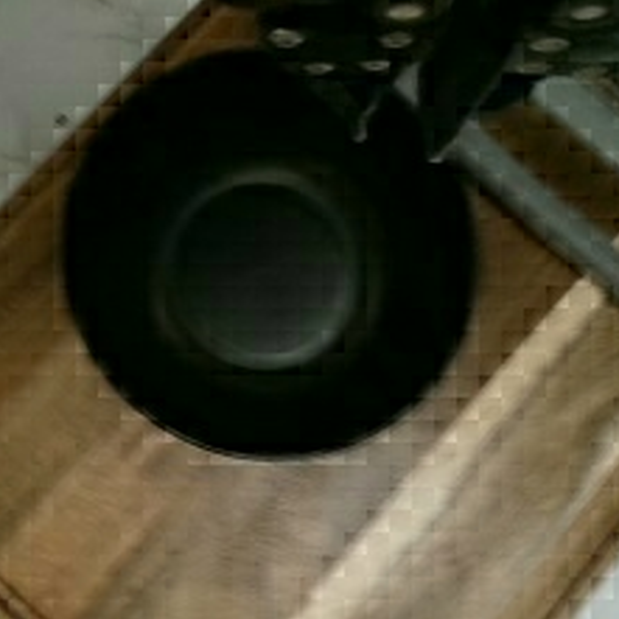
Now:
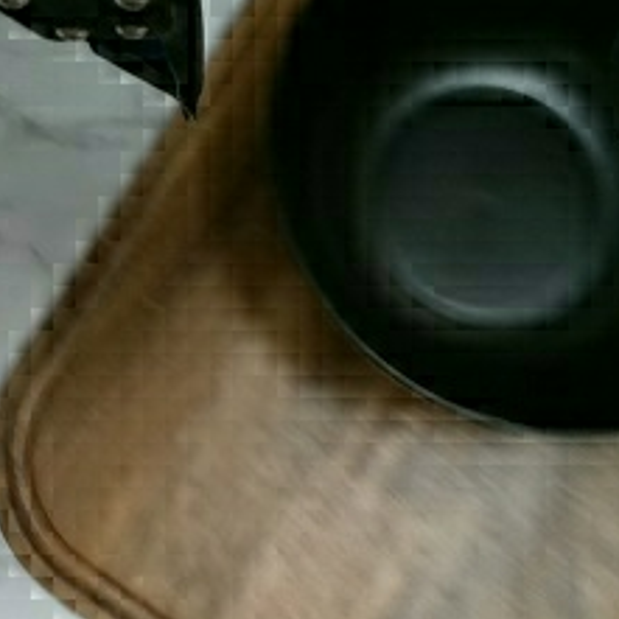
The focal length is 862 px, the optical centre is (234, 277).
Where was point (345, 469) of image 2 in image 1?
[115, 453]
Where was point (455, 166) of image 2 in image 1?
[245, 240]
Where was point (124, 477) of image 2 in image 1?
out of view
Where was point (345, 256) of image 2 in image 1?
[141, 295]
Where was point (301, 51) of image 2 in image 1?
[112, 145]
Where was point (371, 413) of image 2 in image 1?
[142, 415]
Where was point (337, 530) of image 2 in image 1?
[97, 497]
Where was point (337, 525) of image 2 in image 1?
[98, 493]
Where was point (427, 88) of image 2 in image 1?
[235, 177]
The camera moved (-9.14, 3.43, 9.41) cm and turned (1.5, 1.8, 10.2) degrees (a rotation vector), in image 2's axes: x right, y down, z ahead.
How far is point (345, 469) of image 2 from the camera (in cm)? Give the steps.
In image 1: (115, 453)
Lens distortion: small
With the camera's turn undone = (115, 453) rotated by (-1.5, -1.8, -10.2) degrees = (122, 498)
Disparity in x = 122 - 345 = -223 px
Pixels from centre = 122 - 234 = -112 px
Depth = (focal length * move right - pixels from centre * move ahead) / disparity = (862 * (-9.14) - (-112) * 9.41) / (-223) = (-7878.68 - (-1053.92)) / (-223) = -6824.76 / (-223) = 30.6 cm
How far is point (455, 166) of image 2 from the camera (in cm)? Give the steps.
In image 1: (245, 240)
Lens distortion: small
With the camera's turn undone = (245, 240) rotated by (-1.5, -1.8, -10.2) degrees = (213, 264)
Disparity in x = 213 - 455 = -242 px
Pixels from centre = 213 - 234 = -21 px
Depth = (focal length * move right - pixels from centre * move ahead) / disparity = (862 * (-9.14) - (-21) * 9.41) / (-242) = (-7878.68 - (-197.61)) / (-242) = -7681.07 / (-242) = 31.7 cm
